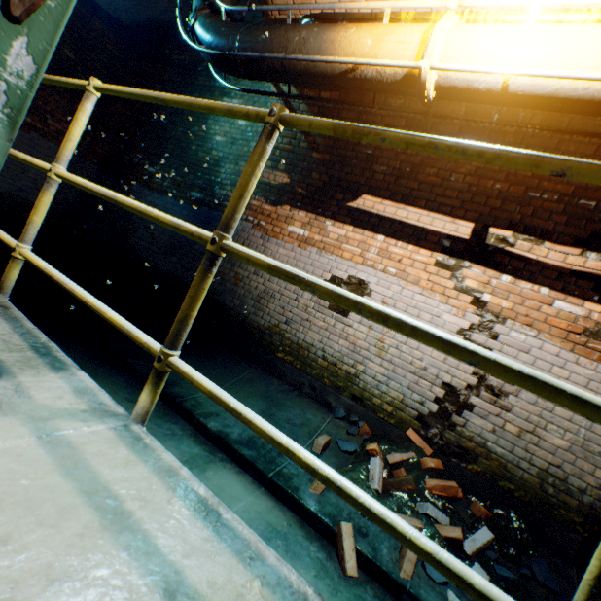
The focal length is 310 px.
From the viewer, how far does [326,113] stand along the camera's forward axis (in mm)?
4230

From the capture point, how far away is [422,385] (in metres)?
3.67

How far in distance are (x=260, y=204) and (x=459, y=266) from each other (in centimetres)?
311

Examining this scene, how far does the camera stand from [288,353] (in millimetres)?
4450

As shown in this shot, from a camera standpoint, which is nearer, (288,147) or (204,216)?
(288,147)

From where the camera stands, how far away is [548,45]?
1.96 metres

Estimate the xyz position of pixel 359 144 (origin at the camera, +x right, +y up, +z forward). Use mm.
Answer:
(785, 2083, 4134)

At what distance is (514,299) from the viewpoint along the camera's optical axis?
11.2 feet

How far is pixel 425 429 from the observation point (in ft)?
11.7

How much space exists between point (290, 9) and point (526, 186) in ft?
9.67

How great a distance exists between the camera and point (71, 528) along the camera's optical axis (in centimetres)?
69

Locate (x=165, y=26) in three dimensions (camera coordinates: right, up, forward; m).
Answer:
(-3.04, 6.19, 7.04)

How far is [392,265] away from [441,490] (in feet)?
8.32

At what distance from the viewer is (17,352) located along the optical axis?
123 centimetres

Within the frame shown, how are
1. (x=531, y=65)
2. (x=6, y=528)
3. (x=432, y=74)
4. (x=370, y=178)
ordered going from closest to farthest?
(x=6, y=528), (x=531, y=65), (x=432, y=74), (x=370, y=178)

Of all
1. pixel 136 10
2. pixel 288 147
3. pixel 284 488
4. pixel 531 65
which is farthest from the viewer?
pixel 136 10

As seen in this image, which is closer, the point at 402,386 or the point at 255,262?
the point at 255,262

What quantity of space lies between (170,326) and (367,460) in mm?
3422

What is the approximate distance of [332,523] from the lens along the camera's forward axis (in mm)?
2461

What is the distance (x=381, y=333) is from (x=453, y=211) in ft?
5.59

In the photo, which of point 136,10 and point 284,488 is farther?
point 136,10

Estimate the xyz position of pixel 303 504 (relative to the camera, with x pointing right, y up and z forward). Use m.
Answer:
(0.03, -1.67, 2.55)

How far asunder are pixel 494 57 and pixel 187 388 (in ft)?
13.2
